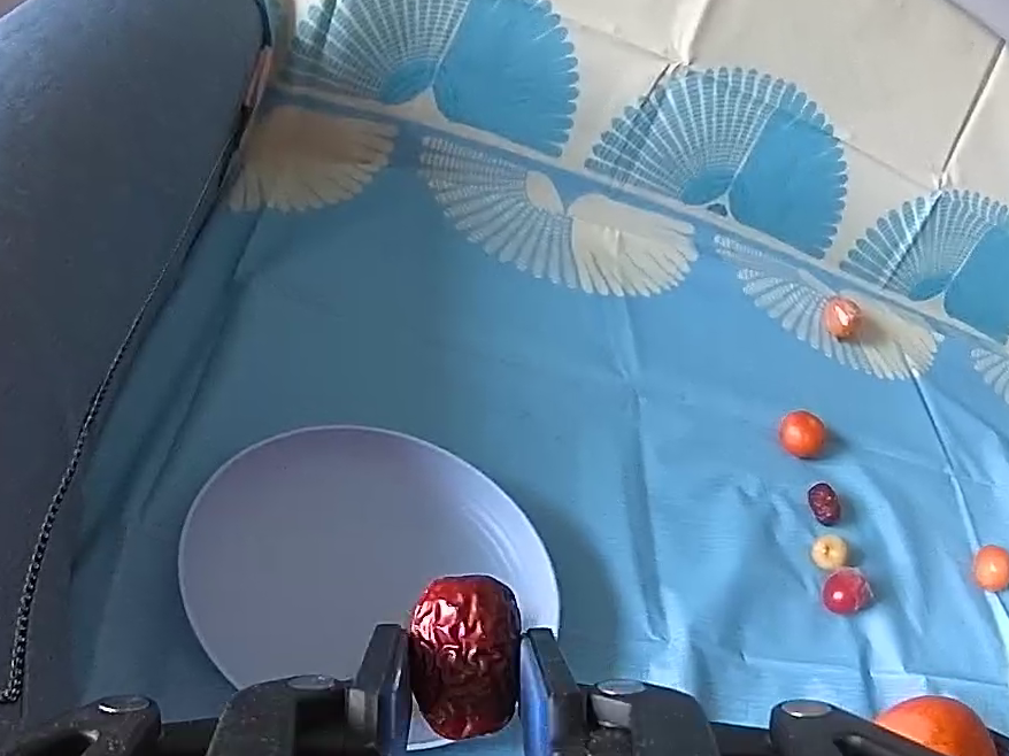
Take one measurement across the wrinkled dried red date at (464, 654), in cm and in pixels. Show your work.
Physical size ≈ 2.8 cm
Opposite edges: (464, 577), (464, 738)
Apparent size = 738 - 577 = 161 px
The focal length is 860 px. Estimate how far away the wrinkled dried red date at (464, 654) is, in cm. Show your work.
Depth = focal length · physical size / apparent size = 860 · 2.8 / 161 = 15.0 cm
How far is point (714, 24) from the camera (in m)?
0.676
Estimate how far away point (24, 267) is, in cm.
34.3
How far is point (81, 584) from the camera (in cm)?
37.8
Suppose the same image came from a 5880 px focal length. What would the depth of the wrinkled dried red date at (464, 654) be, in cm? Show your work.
Depth = focal length · physical size / apparent size = 5880 · 2.8 / 161 = 102.3 cm
